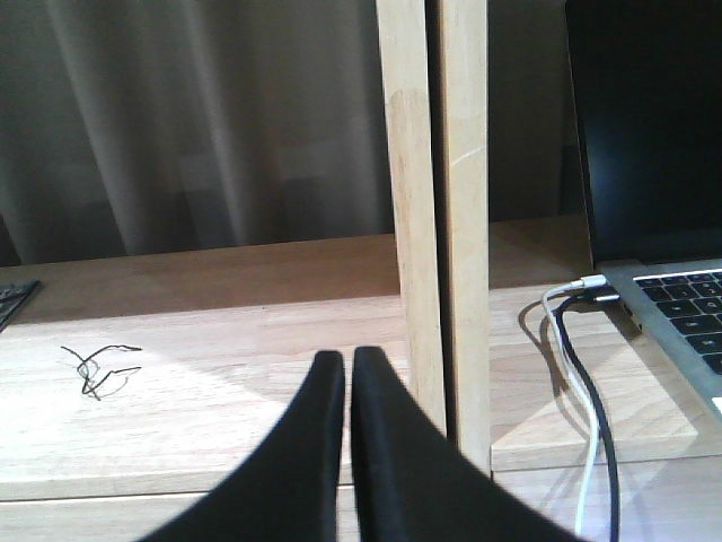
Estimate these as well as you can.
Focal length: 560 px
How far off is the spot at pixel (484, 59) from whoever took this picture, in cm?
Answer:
22.4
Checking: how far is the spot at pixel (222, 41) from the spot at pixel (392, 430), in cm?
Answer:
57.5
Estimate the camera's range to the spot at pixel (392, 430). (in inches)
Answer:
3.3
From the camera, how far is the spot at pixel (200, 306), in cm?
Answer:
49.7
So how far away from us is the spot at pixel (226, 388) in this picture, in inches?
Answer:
15.3
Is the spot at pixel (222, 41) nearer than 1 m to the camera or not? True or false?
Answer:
true
